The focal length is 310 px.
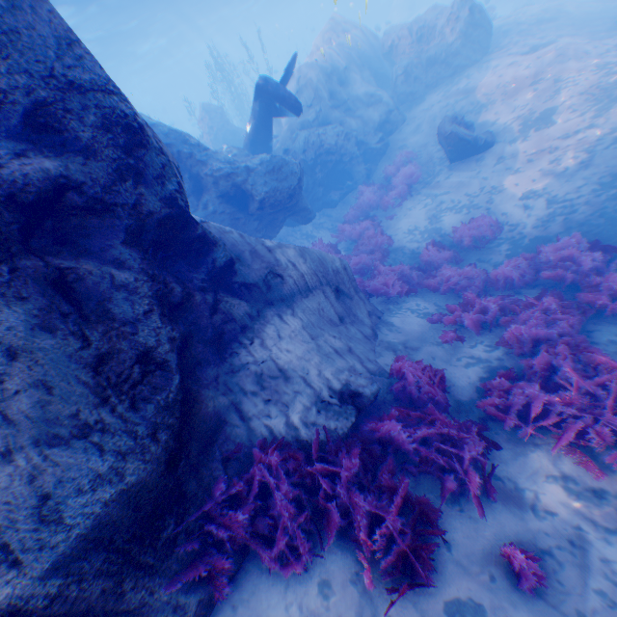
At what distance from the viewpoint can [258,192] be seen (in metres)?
10.6

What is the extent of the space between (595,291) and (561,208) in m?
3.81

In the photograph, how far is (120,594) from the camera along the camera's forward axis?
268 centimetres

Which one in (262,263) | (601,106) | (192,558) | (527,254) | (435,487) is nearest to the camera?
(192,558)

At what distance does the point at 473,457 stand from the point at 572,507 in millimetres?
1139

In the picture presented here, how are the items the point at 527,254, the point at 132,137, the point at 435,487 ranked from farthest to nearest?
the point at 527,254, the point at 435,487, the point at 132,137

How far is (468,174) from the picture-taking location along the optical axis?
1169 cm

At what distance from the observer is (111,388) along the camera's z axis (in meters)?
3.05

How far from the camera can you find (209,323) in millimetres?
5090

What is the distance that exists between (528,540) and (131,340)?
5138 mm

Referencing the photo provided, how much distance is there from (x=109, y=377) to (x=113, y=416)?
397 millimetres

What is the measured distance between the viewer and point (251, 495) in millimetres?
3727

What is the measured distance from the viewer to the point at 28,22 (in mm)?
3182

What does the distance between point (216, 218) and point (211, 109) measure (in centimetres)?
1623

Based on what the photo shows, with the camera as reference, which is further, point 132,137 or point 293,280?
point 293,280

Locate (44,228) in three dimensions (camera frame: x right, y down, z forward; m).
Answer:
(-2.87, -0.87, 3.36)

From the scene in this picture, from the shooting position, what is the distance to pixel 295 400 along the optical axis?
4.95m

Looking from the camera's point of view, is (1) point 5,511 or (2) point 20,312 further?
(2) point 20,312

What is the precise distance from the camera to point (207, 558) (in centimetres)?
319

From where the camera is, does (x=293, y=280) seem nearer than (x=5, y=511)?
No

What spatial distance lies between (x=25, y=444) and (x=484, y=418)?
5.72 metres

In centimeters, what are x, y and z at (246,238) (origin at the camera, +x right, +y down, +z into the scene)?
(-133, -149, 659)

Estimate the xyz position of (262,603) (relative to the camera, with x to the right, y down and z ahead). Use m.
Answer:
(-0.48, 3.07, 3.22)
